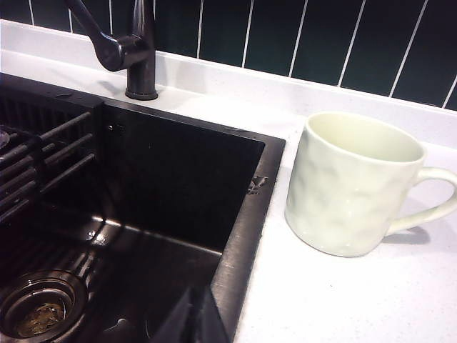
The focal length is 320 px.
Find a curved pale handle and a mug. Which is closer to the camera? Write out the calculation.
Curved pale handle: at (427, 173), depth ≈ 24.2 cm
Mug: at (358, 166), depth ≈ 21.6 cm
Depths: 21.6 < 24.2
Answer: mug
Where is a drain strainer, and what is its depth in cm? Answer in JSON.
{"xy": [43, 303], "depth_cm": 42.7}
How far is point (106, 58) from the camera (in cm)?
42.6
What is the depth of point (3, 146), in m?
0.44
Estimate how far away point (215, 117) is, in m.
0.48
